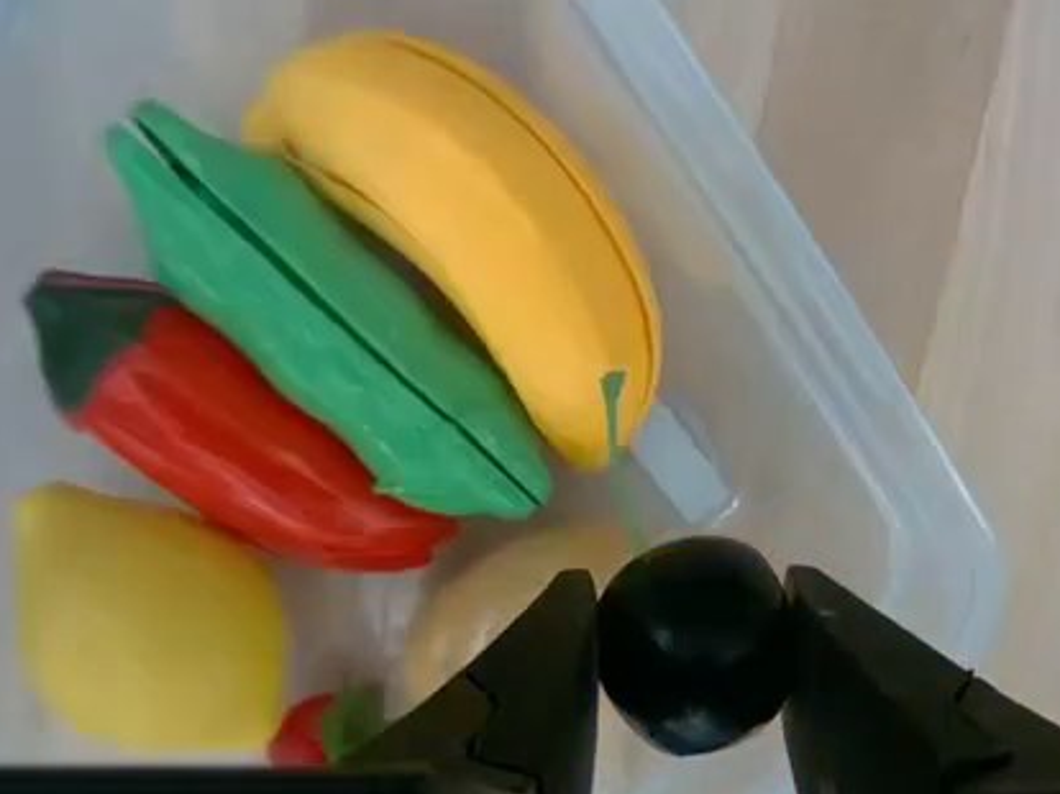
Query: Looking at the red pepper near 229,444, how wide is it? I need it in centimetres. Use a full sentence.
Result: From the image, the width of the red pepper near 229,444 is estimated at 2.7 cm.
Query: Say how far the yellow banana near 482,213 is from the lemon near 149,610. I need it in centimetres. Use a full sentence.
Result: The straight-line distance between the yellow banana near 482,213 and the lemon near 149,610 is 9.0 cm.
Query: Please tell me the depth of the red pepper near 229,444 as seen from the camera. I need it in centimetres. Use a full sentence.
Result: The red pepper near 229,444 appears at a camera distance of 14.6 cm.
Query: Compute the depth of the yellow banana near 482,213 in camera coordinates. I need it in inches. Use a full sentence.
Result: The estimated depth of the yellow banana near 482,213 from the camera is 5.5 in.
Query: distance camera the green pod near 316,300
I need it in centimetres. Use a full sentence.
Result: The camera is separated from the green pod near 316,300 by 14.2 cm.
